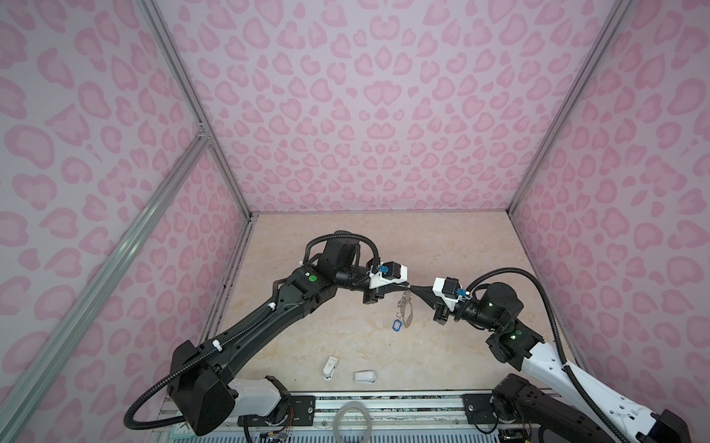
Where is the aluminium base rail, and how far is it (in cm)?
(411, 416), 74.3 cm
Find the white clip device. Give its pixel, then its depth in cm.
(329, 369), 78.4 cm
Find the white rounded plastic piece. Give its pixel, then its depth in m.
(363, 376), 0.786 m
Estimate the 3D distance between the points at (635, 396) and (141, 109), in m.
1.465
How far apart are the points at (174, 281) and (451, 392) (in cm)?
86.8
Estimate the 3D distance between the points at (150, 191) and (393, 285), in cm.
68.2
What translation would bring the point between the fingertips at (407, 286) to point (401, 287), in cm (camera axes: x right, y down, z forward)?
-1.6, -0.3, -2.3
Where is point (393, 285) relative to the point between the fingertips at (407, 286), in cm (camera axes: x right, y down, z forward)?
-3.8, -0.9, -4.0
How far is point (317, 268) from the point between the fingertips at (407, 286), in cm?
22.3
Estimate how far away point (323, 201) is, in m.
1.219
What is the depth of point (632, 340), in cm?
72.6
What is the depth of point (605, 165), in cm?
78.8
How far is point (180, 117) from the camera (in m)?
0.839
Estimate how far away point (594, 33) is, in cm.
75.5
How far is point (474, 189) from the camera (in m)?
1.177
